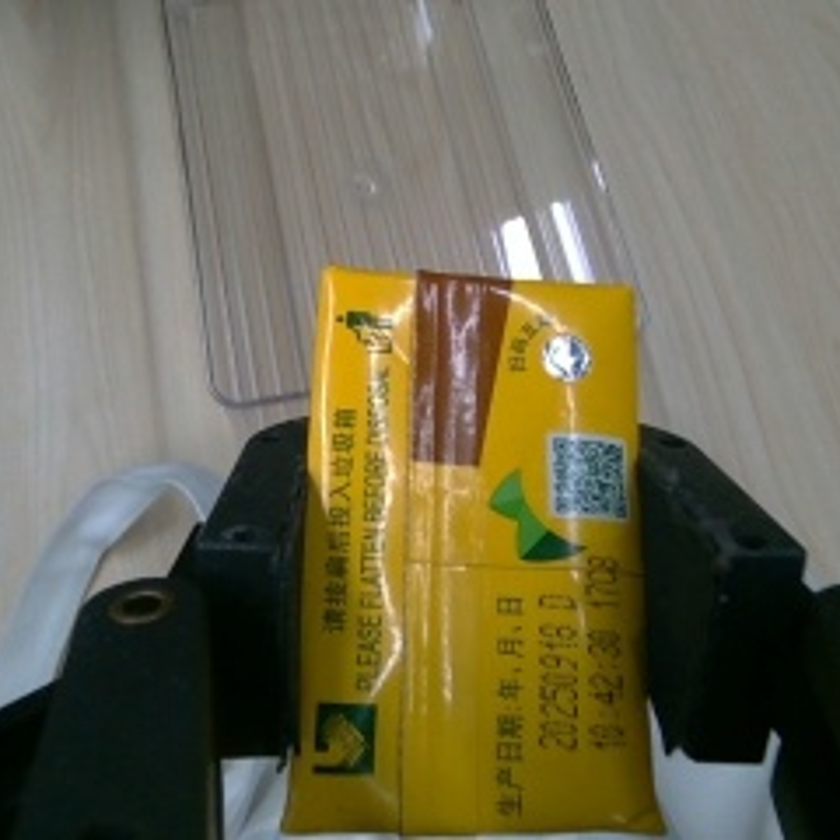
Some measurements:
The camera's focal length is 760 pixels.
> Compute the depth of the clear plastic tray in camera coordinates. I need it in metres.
Around 0.379 m.
